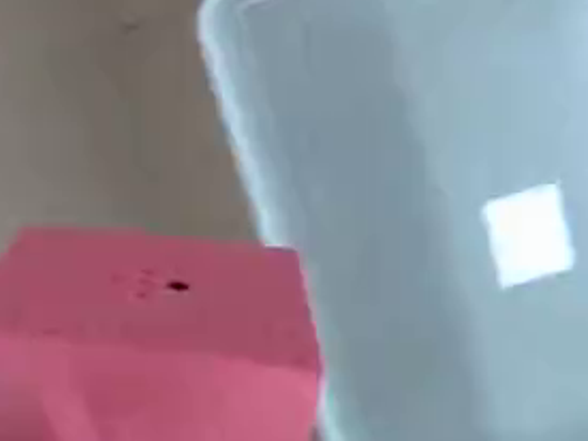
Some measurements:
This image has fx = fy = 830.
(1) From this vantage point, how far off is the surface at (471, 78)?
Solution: 38.9 cm
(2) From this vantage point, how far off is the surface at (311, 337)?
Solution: 13.1 cm
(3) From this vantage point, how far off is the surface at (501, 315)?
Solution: 42.9 cm
